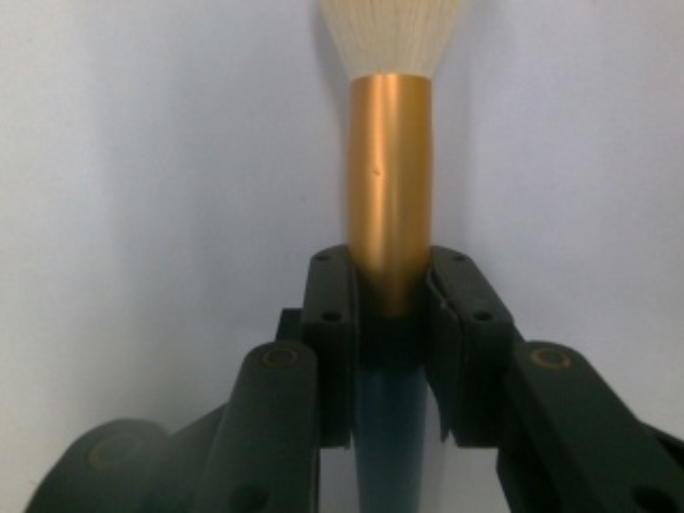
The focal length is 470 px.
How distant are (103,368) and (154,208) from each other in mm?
43

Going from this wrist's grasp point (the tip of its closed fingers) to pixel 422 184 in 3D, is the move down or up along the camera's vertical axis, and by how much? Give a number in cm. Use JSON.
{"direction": "up", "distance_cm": 1.9}

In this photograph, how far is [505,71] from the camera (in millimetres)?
102

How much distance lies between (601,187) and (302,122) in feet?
0.227

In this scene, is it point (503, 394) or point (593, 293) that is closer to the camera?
point (503, 394)

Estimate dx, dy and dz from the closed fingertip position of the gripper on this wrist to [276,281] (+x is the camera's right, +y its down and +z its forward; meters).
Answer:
(-0.025, 0.000, -0.001)

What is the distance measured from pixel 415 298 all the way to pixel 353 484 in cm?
5.7

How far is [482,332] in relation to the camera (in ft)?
0.215

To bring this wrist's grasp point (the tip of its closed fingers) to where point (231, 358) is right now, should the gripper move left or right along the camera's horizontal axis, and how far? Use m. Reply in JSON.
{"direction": "left", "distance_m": 0.037}

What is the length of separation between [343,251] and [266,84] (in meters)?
0.045

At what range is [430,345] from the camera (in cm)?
8.2

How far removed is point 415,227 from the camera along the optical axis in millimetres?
80

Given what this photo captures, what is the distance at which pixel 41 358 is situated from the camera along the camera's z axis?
0.118 metres

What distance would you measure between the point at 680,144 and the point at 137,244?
4.98 inches

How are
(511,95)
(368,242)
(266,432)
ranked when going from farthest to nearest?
(511,95)
(368,242)
(266,432)

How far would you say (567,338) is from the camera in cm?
10.9

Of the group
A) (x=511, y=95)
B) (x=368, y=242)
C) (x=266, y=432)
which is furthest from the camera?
(x=511, y=95)

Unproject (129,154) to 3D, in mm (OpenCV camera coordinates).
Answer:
(-50, -24, 109)

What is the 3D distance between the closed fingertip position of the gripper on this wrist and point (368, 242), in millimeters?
33

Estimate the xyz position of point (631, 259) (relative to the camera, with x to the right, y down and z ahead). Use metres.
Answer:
(0.067, 0.001, 0.106)

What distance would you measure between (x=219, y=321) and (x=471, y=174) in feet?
0.227

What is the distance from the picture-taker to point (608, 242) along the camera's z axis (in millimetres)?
105

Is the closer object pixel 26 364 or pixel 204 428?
pixel 204 428

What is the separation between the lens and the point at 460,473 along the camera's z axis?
0.115m

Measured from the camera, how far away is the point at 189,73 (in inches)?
4.15

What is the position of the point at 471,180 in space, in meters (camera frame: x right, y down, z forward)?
(0.029, -0.017, 0.105)
